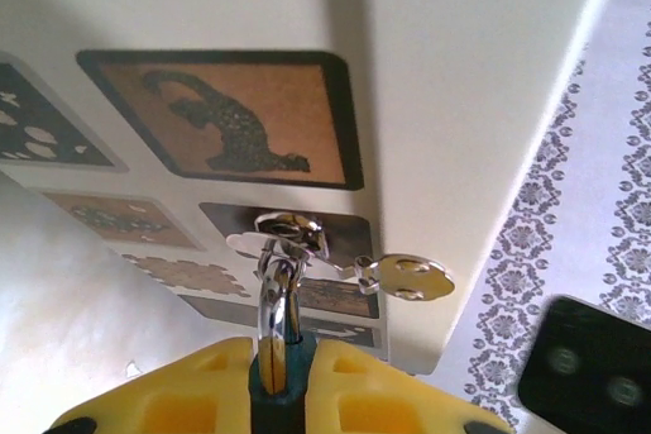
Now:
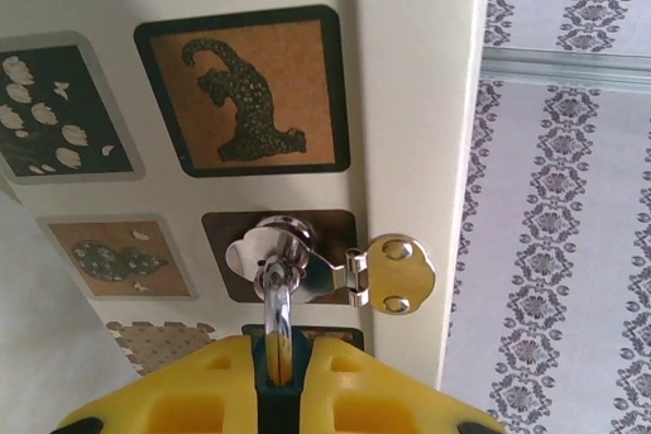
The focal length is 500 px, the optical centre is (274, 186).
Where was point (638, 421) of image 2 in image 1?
[625, 293]
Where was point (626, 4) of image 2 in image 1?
out of view
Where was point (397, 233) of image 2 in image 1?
moved
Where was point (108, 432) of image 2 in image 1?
on the gripper
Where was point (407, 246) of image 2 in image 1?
moved
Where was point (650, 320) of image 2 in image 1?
[641, 198]
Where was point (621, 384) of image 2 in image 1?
[610, 260]
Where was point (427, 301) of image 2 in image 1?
moved
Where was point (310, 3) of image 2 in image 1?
moved
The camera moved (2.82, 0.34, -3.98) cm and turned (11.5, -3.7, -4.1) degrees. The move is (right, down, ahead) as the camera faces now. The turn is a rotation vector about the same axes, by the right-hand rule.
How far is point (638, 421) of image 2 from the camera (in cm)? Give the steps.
Match in image 1: (625, 293)
Lens distortion: small
Corrected for the turn = (625, 293) rotated by (-11.5, 3.7, 4.1) degrees = (691, 443)
Disparity in x = 691 - 638 = 53 px
Pixels from centre = 691 - 274 = 417 px
Depth = (focal length * move right - pixels from centre * move ahead) / disparity = (500 * 2.82 - 417 * (-3.98)) / 53 = (1410 - (-1659.66)) / 53 = 3069.66 / 53 = 57.9 cm
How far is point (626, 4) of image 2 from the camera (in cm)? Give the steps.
Match in image 1: out of view, so can't triangulate
Depth: about 61.9 cm
